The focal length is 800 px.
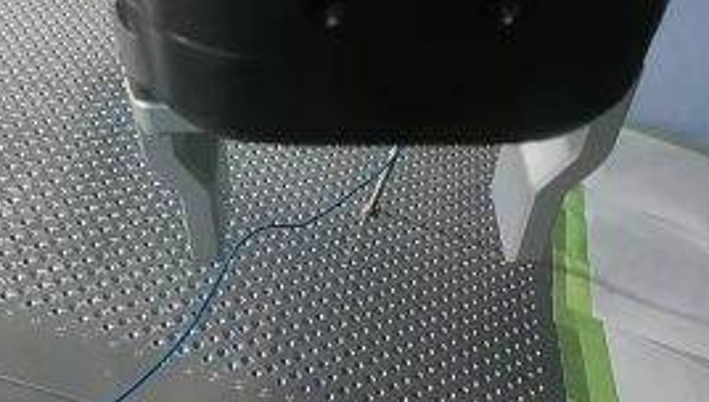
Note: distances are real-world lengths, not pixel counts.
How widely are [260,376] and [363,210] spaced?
9.89 inches

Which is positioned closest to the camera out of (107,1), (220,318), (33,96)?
(220,318)

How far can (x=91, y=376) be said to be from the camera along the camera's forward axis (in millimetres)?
565

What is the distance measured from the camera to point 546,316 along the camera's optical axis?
78.1cm

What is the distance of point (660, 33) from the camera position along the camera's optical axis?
136.0 cm

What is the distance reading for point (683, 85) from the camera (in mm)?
1313

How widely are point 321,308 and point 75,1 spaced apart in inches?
20.35

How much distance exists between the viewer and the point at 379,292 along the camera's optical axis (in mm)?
732

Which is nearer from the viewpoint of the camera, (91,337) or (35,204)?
(91,337)

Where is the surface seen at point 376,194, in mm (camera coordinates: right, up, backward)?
(22, 7, -812)

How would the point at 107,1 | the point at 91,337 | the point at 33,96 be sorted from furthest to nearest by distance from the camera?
the point at 107,1 > the point at 33,96 > the point at 91,337

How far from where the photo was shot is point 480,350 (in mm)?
716

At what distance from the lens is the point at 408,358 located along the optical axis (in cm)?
68.1

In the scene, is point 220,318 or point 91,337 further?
point 220,318

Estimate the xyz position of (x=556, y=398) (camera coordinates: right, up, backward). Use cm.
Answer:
(17.3, -17.0, -70.2)

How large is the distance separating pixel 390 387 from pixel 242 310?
0.136m

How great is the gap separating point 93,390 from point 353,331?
22.3 centimetres

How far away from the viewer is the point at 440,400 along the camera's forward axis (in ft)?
2.152

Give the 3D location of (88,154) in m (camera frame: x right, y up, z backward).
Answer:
(-0.250, 0.044, -0.745)

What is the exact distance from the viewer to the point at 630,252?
923mm

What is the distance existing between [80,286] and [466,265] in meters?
0.373

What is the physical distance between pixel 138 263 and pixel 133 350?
93 mm

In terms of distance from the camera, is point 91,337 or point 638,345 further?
point 638,345
